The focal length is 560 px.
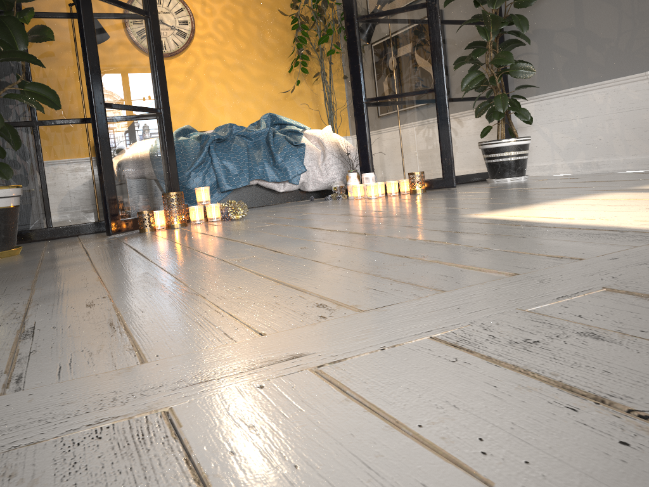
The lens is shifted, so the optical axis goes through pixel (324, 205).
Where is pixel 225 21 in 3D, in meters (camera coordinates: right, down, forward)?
(-1.09, -2.03, 6.18)

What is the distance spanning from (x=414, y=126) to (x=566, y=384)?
3.34m

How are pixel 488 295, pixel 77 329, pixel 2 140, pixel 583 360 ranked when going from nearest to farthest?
pixel 583 360, pixel 488 295, pixel 77 329, pixel 2 140

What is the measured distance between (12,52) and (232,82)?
3.90 m

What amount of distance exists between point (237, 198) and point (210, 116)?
2360 millimetres

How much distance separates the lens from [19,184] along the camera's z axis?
3002 millimetres

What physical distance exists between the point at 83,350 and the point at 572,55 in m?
3.91

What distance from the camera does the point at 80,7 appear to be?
8.84 ft

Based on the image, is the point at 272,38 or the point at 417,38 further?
the point at 272,38

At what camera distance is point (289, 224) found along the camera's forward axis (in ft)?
7.97

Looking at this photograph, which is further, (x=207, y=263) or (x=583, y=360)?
(x=207, y=263)

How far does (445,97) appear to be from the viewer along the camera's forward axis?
12.0 feet

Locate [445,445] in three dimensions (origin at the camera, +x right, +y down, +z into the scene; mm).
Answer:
(91, 182, 424)

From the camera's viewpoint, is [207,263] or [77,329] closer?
[77,329]

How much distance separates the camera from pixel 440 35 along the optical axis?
143 inches

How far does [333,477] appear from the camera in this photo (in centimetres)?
39

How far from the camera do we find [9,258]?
2.28 meters

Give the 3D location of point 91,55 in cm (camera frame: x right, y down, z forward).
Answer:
(-114, -73, 274)

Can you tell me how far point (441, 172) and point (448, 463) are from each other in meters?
3.42

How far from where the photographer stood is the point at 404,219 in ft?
6.96

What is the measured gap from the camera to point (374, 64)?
12.5ft

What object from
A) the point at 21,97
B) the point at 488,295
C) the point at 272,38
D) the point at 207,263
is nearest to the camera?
the point at 488,295

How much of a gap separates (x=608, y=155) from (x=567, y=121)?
15.8 inches
